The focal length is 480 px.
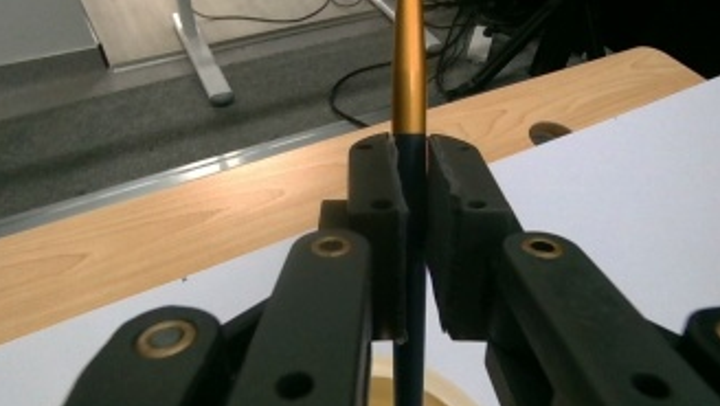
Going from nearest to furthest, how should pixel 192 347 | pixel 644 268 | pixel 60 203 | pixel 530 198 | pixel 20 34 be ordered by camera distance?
pixel 192 347, pixel 644 268, pixel 530 198, pixel 60 203, pixel 20 34

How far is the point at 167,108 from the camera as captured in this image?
151.1 centimetres

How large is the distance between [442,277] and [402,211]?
0.017 m

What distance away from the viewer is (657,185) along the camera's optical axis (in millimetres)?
382

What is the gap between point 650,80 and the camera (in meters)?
0.527

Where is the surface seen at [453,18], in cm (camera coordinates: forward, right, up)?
(196.9, 38.5, 75.8)

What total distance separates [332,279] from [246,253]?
0.284 m

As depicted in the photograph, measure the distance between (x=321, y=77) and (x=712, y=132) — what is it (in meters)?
1.375

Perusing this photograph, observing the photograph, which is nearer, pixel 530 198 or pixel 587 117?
pixel 530 198

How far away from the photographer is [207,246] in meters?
0.347

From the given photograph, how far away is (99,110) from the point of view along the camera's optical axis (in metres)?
1.482

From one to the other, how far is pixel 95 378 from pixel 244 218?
31.4 centimetres

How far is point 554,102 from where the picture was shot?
486 millimetres

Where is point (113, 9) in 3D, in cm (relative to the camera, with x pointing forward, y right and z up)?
(186.3, -93.1, 72.9)

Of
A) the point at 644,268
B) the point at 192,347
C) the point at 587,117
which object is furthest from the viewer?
the point at 587,117

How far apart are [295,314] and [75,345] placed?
0.856 ft

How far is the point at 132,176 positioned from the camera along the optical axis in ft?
4.304

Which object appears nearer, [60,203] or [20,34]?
[60,203]

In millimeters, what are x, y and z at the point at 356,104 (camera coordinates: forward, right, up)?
(1585, -9, 324)

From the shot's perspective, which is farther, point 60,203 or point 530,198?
point 60,203

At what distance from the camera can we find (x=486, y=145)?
0.434 meters

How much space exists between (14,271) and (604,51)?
1.586 meters

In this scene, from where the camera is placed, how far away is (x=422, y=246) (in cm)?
10.7
